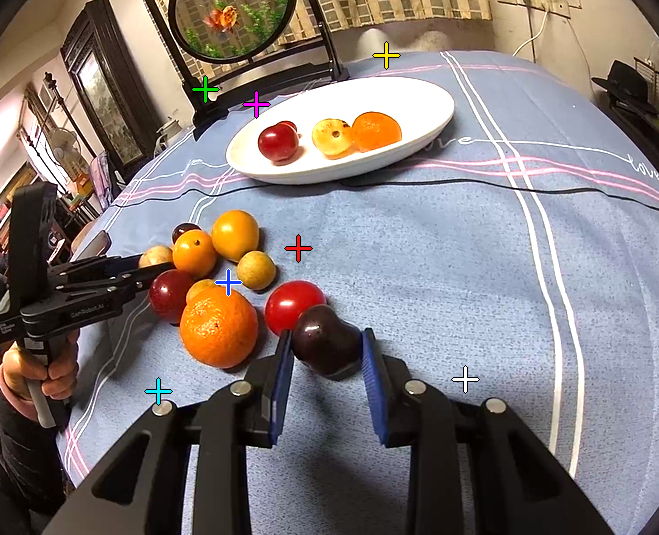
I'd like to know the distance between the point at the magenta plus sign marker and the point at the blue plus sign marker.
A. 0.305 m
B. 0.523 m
B

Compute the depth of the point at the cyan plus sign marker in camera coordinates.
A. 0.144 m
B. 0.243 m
A

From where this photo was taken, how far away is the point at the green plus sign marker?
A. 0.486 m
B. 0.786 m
A

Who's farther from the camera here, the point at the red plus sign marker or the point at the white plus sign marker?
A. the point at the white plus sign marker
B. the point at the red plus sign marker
B

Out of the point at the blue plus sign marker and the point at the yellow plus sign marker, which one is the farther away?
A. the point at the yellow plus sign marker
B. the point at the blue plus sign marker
A

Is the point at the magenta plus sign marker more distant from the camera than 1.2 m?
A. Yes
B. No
B

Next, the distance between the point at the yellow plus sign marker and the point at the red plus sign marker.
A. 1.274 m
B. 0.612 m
B

